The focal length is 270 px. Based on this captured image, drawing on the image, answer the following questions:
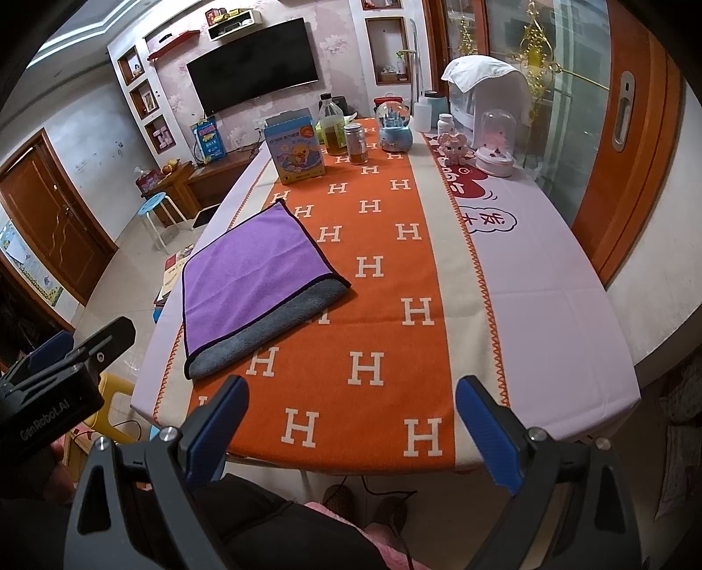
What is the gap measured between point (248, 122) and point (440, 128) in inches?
83.79

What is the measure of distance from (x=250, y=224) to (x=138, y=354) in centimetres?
157.4

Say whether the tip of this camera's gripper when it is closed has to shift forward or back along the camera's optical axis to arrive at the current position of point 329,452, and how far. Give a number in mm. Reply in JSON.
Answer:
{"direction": "forward", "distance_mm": 153}

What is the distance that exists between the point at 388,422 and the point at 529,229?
454mm

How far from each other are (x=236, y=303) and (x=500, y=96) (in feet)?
2.66

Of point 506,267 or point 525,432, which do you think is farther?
point 506,267

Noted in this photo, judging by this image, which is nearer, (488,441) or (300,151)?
(488,441)

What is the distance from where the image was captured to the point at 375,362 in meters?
0.34

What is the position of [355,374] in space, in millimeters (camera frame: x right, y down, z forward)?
(4, 93, 337)

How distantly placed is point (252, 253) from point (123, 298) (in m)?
2.27

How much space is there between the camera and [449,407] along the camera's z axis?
291 millimetres

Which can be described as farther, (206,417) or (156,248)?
(156,248)

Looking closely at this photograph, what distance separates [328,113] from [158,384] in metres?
0.78

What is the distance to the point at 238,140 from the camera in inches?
82.79

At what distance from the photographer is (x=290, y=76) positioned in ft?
5.19

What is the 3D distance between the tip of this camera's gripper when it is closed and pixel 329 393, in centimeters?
21.6

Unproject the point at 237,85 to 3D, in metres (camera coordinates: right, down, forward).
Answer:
(-1.001, -1.881, 1.597)

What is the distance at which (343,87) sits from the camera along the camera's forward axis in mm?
1720

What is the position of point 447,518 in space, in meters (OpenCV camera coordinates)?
(0.358, 0.813, 0.715)

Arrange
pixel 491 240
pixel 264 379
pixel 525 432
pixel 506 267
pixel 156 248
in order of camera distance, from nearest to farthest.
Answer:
pixel 525 432 → pixel 264 379 → pixel 506 267 → pixel 491 240 → pixel 156 248

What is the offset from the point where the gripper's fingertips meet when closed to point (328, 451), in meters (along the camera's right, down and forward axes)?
(-0.030, 0.141, 0.154)

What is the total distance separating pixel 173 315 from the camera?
0.46m

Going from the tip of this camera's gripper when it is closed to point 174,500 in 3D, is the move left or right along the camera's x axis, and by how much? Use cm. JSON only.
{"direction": "left", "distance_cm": 4.8}

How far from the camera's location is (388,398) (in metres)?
0.31

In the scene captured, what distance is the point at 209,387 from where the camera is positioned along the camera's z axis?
35.5 cm

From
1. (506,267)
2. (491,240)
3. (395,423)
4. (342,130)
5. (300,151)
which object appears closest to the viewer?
(395,423)

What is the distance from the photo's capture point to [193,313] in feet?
1.45
